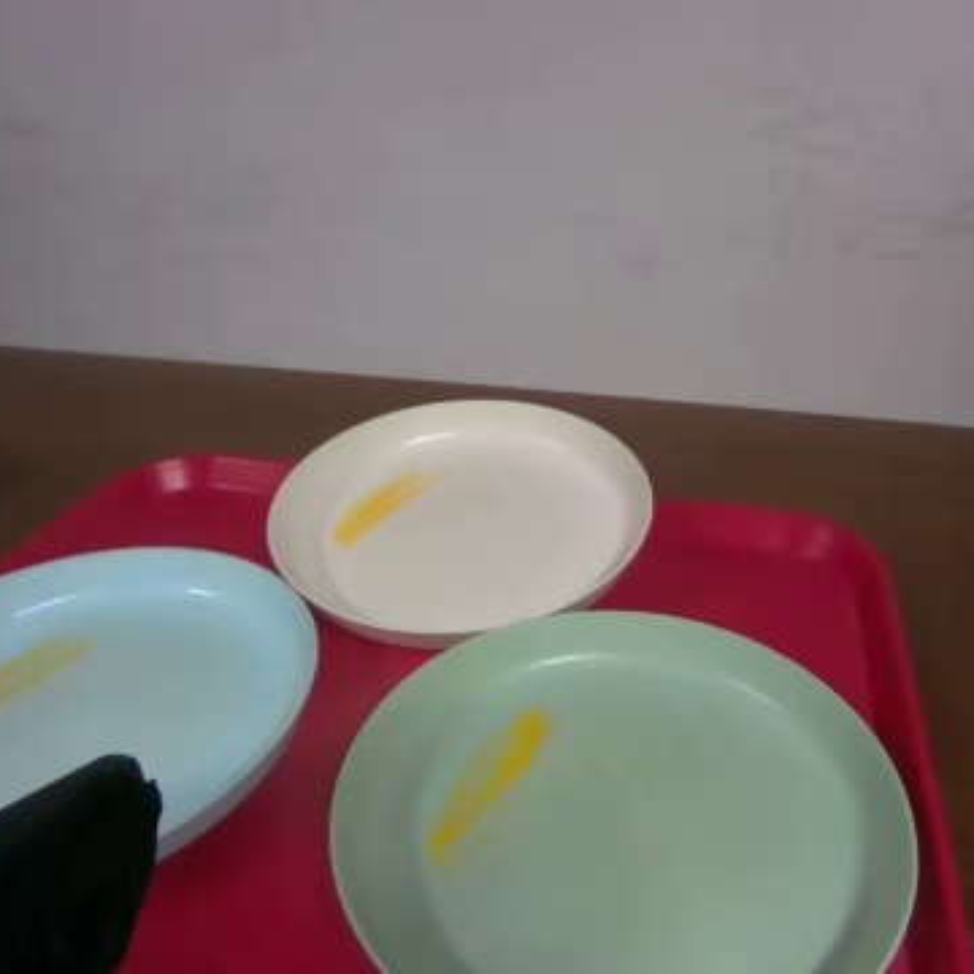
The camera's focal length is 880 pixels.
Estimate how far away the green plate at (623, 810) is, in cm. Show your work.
Physical size: about 19.1 cm
Edge pixels: (336, 792), (902, 792)
Size in pixels = 902 - 336 = 566 px
Depth = focal length * physical size / size in pixels = 880 * 19.1 / 566 = 29.7 cm
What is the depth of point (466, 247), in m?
0.602
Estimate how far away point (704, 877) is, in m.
0.281
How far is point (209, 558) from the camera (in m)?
0.403
